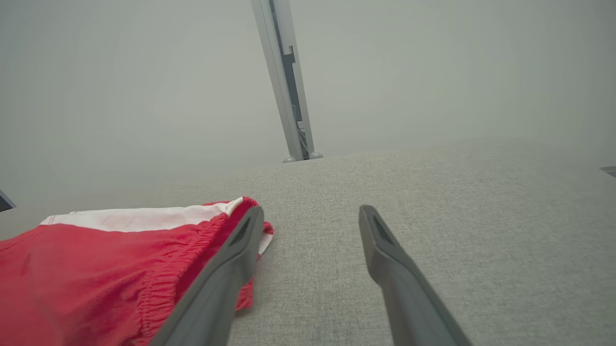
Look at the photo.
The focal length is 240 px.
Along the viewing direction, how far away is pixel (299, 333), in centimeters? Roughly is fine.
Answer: Maybe 14 centimeters.
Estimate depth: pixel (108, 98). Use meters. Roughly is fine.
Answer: Somewhere near 0.59 meters.
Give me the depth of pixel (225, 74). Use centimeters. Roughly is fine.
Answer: Somewhere near 56 centimeters.
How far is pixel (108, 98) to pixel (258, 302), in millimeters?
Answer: Straight line: 710 millimeters.
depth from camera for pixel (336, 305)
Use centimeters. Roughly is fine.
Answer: Depth: 15 centimeters.
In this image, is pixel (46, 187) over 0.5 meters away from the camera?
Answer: yes
